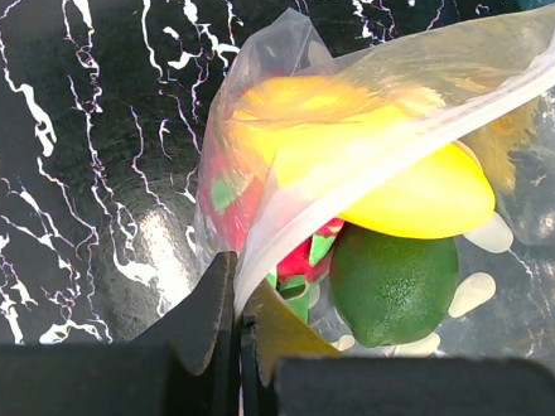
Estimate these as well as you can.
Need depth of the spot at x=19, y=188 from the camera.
0.338 m
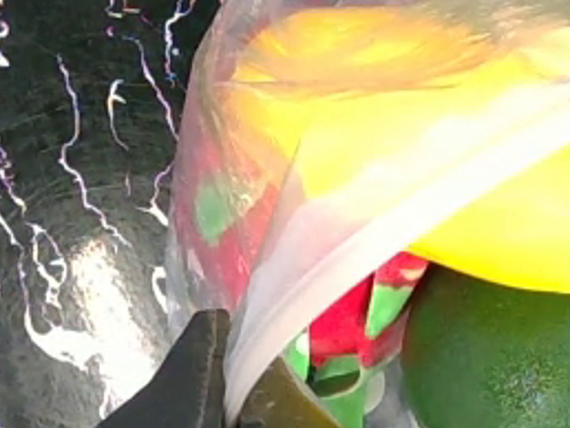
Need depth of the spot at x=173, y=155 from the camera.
0.345 m
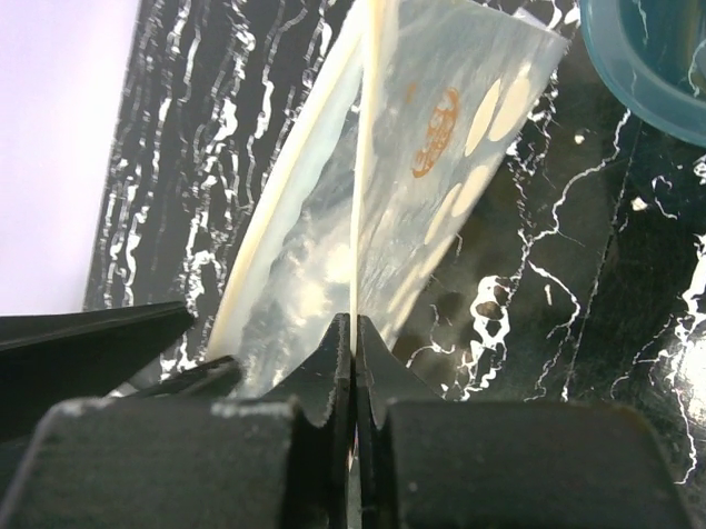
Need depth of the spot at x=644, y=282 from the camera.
0.219 m
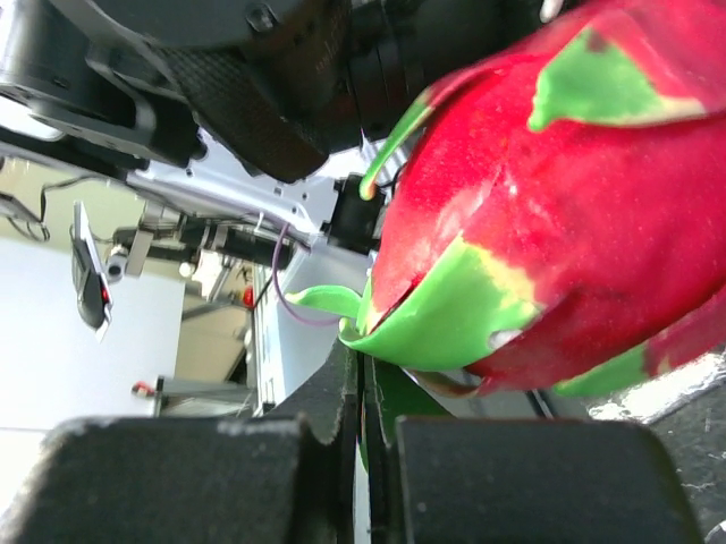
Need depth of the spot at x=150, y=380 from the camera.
2.498 m
